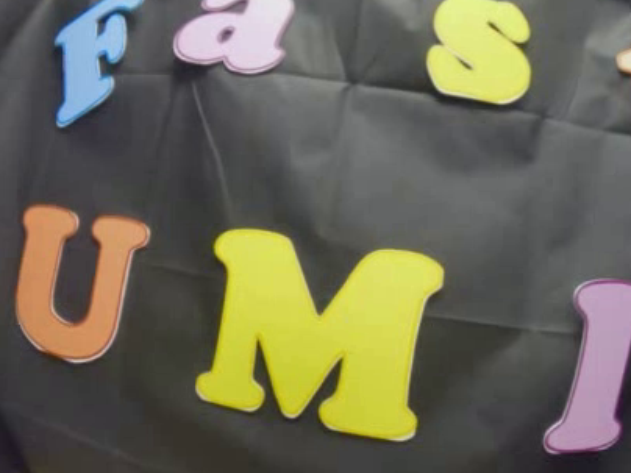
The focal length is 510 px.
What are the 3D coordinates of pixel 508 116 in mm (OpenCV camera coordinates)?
(295, -220, 741)

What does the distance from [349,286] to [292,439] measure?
273mm

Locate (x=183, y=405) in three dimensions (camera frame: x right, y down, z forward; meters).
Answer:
(-0.210, 0.297, 0.754)

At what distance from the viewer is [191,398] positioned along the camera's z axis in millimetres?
753

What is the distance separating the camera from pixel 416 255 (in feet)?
2.375

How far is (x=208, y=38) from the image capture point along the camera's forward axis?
0.870m

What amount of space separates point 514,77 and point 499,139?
0.428 feet

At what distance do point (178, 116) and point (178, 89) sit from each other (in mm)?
61

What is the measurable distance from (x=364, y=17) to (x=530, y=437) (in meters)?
0.800

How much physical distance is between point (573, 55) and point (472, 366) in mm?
605

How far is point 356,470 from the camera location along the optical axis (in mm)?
688

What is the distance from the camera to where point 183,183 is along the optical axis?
82.8 centimetres

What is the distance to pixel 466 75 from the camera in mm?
761

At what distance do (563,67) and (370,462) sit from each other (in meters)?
0.777

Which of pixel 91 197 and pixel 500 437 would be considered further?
pixel 91 197

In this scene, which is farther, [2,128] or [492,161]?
[2,128]

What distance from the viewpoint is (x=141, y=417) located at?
2.554 feet

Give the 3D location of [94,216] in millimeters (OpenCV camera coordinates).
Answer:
(-400, -53, 878)

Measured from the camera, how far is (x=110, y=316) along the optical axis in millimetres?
824

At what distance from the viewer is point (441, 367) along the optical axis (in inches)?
27.30
